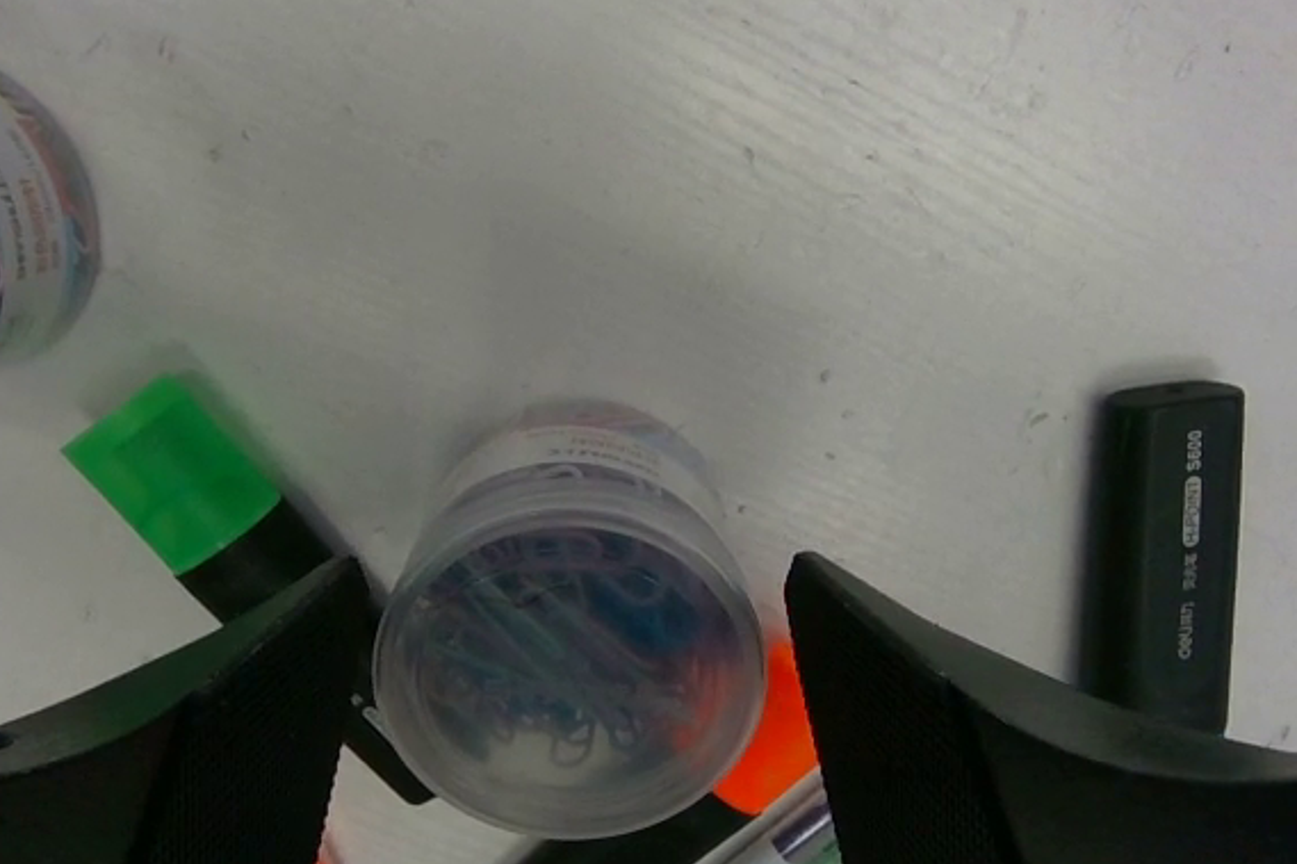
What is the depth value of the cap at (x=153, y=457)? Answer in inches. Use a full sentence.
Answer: In this image, the depth of the cap at (x=153, y=457) is roughly 6.3 inches.
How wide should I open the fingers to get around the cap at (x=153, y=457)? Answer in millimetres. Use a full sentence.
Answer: The real width of the cap at (x=153, y=457) is roughly 31 millimetres.
